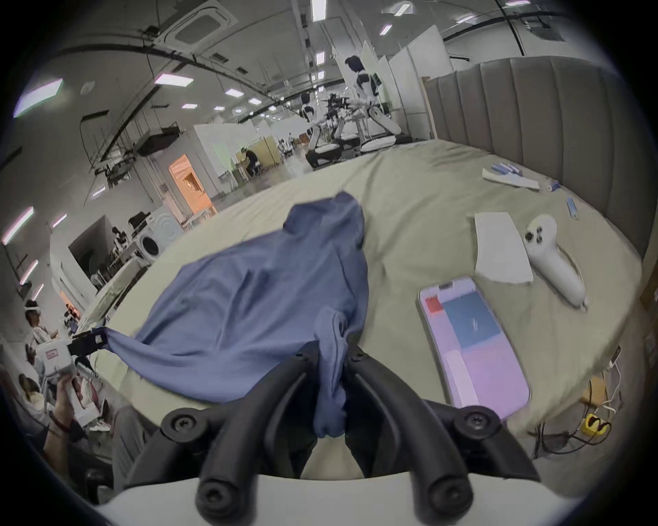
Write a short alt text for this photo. A black gripper pinches a piece of fabric on a bed in a large indoor workspace.
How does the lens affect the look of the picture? It gives a curved, wide fisheye view with dark corners.
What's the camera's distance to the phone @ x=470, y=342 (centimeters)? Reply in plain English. In camera coordinates, the phone @ x=470, y=342 has a depth of 13 centimeters.
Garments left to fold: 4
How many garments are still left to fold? There are 4 garments left to fold.
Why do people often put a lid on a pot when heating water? A lid keeps the heat in, so the water boils sooner.
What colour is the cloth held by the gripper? Muted blue
